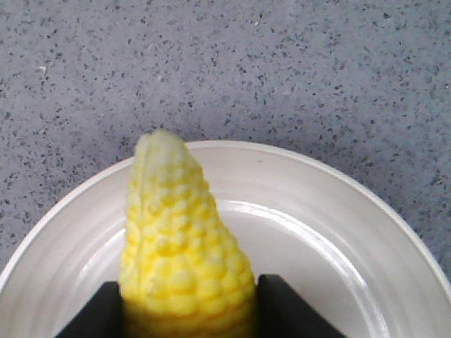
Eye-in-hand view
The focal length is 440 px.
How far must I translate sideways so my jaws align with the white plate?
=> 5.4 centimetres right
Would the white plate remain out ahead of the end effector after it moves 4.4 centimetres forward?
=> Yes
